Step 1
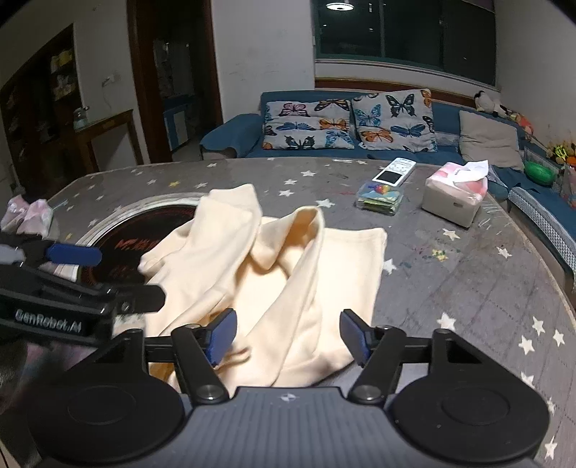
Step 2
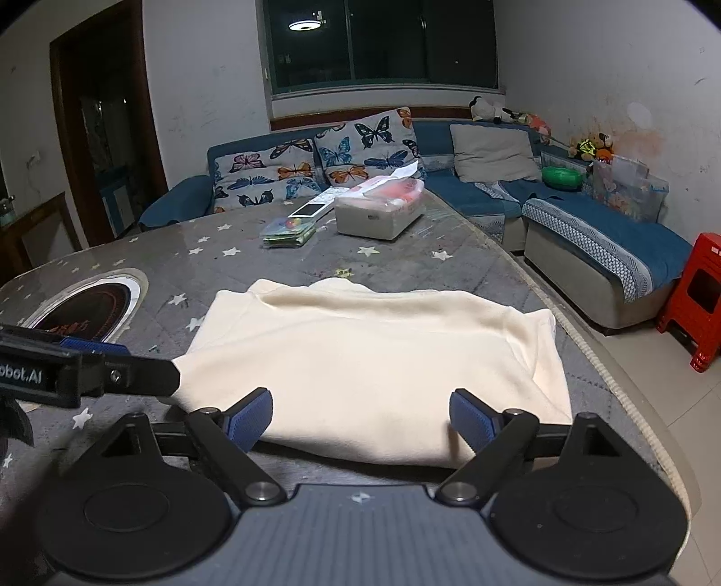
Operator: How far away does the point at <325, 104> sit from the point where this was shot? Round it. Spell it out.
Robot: Two hundred twenty centimetres
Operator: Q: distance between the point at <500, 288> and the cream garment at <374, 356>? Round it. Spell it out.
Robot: Seventeen centimetres
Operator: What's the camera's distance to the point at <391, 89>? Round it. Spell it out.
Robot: Two hundred twenty-two centimetres
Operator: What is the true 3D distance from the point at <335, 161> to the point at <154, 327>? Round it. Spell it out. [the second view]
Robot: One hundred seventy-seven centimetres
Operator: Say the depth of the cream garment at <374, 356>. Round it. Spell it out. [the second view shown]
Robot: Twenty-two centimetres
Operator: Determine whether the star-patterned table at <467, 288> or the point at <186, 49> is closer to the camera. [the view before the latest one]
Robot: The star-patterned table at <467, 288>
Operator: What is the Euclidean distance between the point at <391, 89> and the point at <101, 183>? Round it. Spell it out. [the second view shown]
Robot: Two hundred seventy-six centimetres
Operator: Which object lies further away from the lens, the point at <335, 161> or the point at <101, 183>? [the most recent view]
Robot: The point at <101, 183>
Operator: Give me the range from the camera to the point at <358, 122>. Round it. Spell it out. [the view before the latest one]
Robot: One hundred seventy-two centimetres
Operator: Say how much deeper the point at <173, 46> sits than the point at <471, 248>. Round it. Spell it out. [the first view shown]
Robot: Two hundred fifty-nine centimetres
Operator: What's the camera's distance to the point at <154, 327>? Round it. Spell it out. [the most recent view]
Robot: Thirty-one centimetres
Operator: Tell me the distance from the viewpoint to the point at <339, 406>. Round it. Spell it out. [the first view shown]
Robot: Five centimetres
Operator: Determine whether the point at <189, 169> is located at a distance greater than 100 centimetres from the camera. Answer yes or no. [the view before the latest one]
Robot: No
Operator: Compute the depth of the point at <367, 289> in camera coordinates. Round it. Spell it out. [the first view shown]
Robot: Twenty-five centimetres
